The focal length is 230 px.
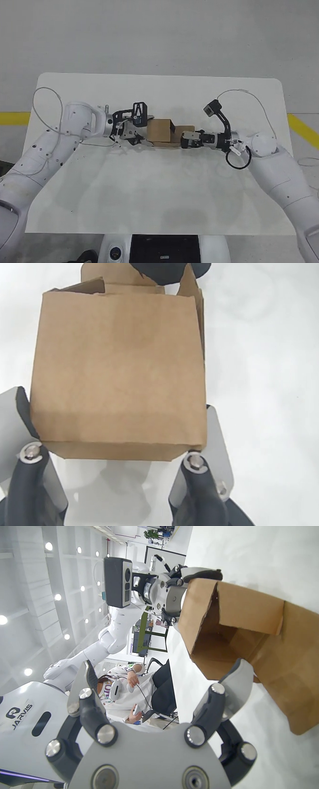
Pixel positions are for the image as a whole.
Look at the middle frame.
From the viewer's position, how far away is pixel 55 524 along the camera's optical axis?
0.243ft

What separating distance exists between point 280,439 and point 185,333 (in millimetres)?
131

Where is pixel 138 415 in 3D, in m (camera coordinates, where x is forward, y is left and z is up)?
(0.095, 0.009, -0.008)

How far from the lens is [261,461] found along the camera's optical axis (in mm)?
185

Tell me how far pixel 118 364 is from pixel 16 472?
6.1cm

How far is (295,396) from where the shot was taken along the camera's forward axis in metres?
0.210

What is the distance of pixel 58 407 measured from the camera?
9.1 cm

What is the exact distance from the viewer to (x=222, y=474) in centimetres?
9.5

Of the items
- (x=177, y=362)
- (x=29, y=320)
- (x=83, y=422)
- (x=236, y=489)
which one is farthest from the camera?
(x=29, y=320)

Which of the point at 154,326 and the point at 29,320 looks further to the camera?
the point at 29,320

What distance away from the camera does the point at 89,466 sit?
16.1 cm

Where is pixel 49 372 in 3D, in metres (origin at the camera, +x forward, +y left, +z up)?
(0.097, 0.050, 0.011)

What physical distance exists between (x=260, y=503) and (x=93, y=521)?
123 millimetres

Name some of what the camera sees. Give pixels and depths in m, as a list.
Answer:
- carton (117, 361): 0.104 m

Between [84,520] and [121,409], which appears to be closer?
[121,409]

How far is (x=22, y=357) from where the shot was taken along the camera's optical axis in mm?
182

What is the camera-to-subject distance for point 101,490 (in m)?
0.157

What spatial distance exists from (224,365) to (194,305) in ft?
0.310
